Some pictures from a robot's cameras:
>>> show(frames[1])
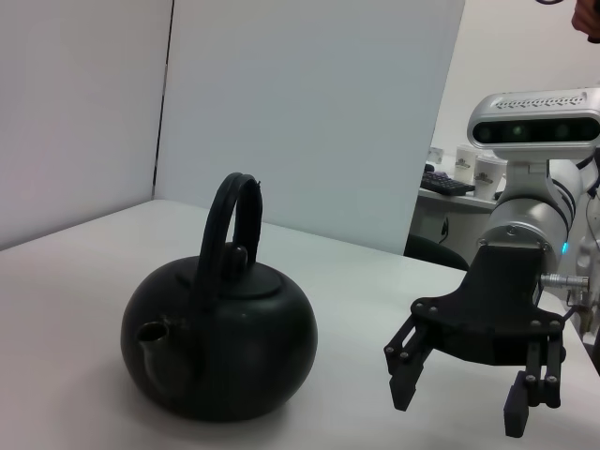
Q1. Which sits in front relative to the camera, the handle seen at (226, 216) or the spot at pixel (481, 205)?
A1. Comparing how far the handle seen at (226, 216) and the spot at pixel (481, 205) are from the camera, the nearer is the handle seen at (226, 216).

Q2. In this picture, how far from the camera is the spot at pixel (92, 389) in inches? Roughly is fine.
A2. Measured from the camera, the spot at pixel (92, 389) is 15 inches away.

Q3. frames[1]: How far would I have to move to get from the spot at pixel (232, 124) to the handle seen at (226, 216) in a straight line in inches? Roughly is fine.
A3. The segment joining the spot at pixel (232, 124) and the handle seen at (226, 216) has a length of 21 inches.

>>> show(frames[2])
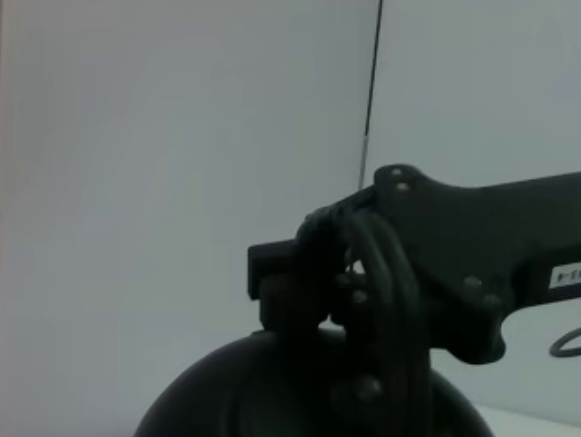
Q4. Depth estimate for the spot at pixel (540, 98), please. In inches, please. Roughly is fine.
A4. Along the camera's viewing axis, the spot at pixel (540, 98) is 33 inches out.

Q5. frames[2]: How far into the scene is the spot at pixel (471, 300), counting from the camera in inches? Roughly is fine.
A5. The distance from the camera to the spot at pixel (471, 300) is 12 inches.

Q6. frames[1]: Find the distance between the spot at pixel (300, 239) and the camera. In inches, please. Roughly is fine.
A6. The distance between the lens and the spot at pixel (300, 239) is 32 inches.

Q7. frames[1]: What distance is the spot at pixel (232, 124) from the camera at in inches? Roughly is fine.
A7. The spot at pixel (232, 124) lies at roughly 34 inches from the camera.

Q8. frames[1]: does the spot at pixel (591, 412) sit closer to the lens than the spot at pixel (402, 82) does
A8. yes

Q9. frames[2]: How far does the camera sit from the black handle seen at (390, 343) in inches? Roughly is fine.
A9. The depth of the black handle seen at (390, 343) is 11 inches.

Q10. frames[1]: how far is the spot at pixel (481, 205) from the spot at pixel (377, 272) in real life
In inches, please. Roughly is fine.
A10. As the crow flies, the spot at pixel (377, 272) to the spot at pixel (481, 205) is 43 inches.

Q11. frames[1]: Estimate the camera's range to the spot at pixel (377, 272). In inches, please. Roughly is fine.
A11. Relative to the camera, the spot at pixel (377, 272) sits at a depth of 29 inches.

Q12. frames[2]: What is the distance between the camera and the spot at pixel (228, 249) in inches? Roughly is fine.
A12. Looking through the camera, the spot at pixel (228, 249) is about 30 inches away.

